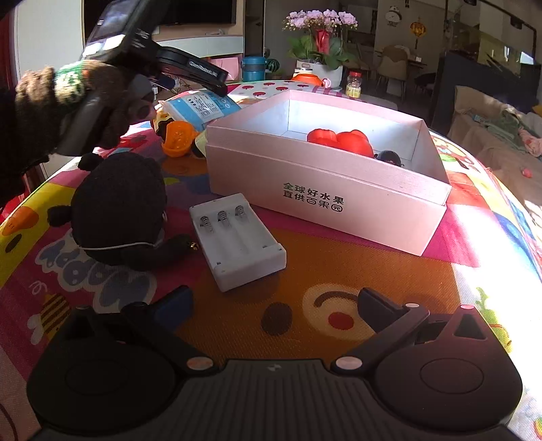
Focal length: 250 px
Prompt: Of the two, the black plush toy seen at column 119, row 207 and the packet seen at column 203, row 107, which is closest to the camera?
Response: the black plush toy

Prompt: From the camera's viewpoint, is the white box seen at column 325, row 190 closer in than pixel column 264, row 394?
Response: no

Prompt: Guess how far the orange toy seen at column 178, row 137 is from the lens. Spell it out.
Response: twenty-eight centimetres

Prompt: how far away is the red toy seen at column 342, row 142 from the camera in this shot
Spell it out.
Response: twenty-four centimetres

Prompt: Tell me which of pixel column 452, row 61 and the white battery holder seen at column 237, row 241 sits nearer to the lens.
Response: the white battery holder seen at column 237, row 241

Prompt: Distance, pixel column 172, row 37 to the packet seen at column 203, row 107? Spell it out.
Response: one hundred ninety-seven centimetres

